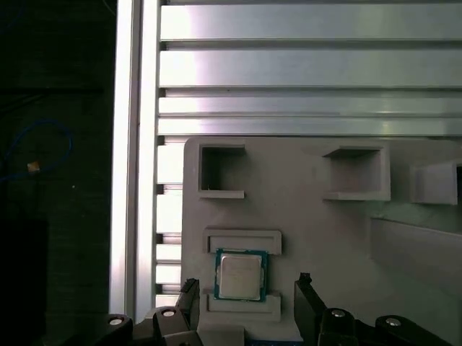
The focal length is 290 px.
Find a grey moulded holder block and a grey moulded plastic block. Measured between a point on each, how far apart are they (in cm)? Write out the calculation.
Grey moulded holder block: pixel (359, 167), depth ~ 21.3 cm
Grey moulded plastic block: pixel (242, 239), depth ~ 21.3 cm
Difference across the image ~ 10.2 cm
Depth difference = 21.3 - 21.3 = 0.0 cm
Straight-line distance = sqrt(difference across the image**2 + depth difference**2) = sqrt(10.2**2 + 0.0**2) = 10.2 cm
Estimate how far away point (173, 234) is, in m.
0.233
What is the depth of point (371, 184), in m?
0.196
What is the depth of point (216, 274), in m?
0.210
